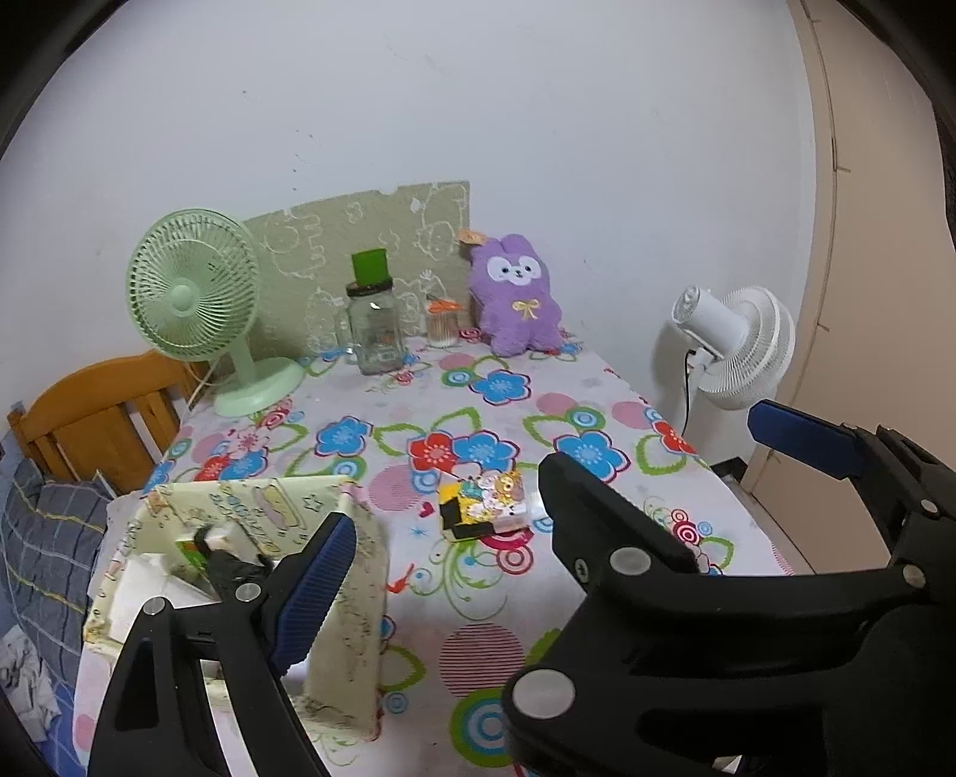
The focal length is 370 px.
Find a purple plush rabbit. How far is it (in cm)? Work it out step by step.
Location: (516, 305)
Edges: (481, 304), (549, 287)
Apparent span = √((549 − 481)² + (304 − 287)²) = 70 px
True span ≈ 11.4 cm
Distance from the camera = focal length × true span ÷ apparent span = 370 × 11.4 ÷ 70 = 60.3 cm
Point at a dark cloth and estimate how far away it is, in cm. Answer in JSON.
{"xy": [230, 570], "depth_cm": 19.3}
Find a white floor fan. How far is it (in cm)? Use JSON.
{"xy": [735, 346], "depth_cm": 61.2}
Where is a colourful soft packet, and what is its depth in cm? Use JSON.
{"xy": [484, 505], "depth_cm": 29.0}
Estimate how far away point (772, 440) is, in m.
0.117
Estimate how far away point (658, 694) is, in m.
0.033
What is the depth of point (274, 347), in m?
0.616
